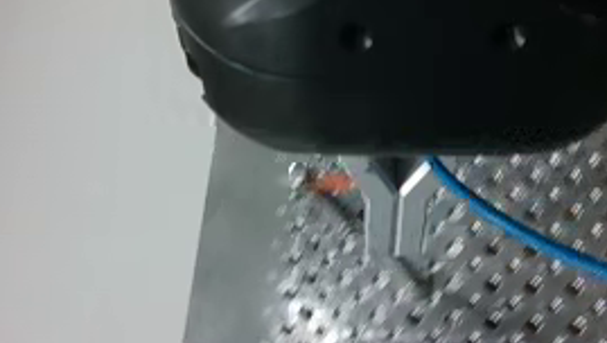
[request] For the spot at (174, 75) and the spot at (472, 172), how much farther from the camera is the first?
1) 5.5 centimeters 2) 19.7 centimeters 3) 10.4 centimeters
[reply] 3
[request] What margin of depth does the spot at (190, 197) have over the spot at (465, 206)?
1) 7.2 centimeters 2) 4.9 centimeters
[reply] 1
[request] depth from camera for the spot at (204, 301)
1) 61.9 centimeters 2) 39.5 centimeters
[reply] 2
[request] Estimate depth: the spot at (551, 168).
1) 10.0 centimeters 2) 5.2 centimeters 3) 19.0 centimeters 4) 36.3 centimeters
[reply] 4
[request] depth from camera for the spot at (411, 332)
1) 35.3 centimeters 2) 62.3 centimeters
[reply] 1
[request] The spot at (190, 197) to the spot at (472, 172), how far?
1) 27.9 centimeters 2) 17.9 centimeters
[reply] 2
